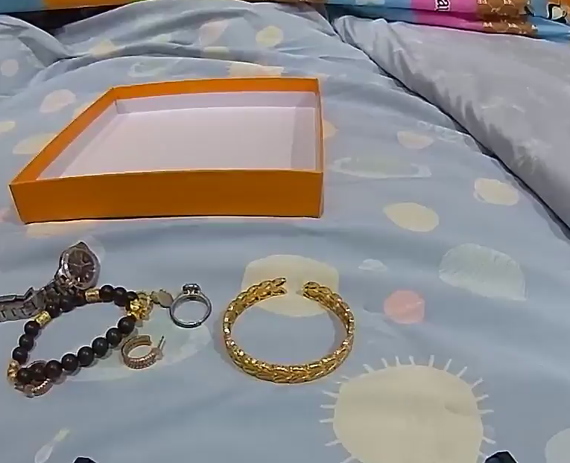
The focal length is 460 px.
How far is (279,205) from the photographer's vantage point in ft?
0.901

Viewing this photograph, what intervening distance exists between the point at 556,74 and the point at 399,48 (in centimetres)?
22.9

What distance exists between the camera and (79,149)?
14.50 inches

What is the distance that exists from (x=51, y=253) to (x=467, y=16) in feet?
2.510

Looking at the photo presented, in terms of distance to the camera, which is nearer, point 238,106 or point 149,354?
point 149,354

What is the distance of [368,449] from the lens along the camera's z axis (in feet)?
0.507

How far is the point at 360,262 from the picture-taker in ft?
0.792

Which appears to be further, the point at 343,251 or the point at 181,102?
the point at 181,102

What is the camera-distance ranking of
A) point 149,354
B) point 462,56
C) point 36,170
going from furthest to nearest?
point 462,56 → point 36,170 → point 149,354

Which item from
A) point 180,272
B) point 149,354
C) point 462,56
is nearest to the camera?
point 149,354

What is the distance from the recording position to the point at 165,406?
0.171 m

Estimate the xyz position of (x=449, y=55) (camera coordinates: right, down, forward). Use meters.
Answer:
(0.203, -0.233, 0.534)

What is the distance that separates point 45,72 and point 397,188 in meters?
0.560

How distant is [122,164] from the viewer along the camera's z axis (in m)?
0.348

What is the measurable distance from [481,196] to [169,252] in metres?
0.215

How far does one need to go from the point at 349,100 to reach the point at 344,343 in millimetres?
319

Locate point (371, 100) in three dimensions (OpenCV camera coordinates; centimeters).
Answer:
(8.5, -13.6, 45.1)

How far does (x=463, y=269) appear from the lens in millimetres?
234

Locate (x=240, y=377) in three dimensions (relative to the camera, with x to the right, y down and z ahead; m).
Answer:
(-0.019, 0.060, 0.184)

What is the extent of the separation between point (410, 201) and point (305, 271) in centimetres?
10.3

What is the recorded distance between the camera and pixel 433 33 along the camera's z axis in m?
0.661

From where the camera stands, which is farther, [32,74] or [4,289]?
[32,74]

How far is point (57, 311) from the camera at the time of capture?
21.4 cm
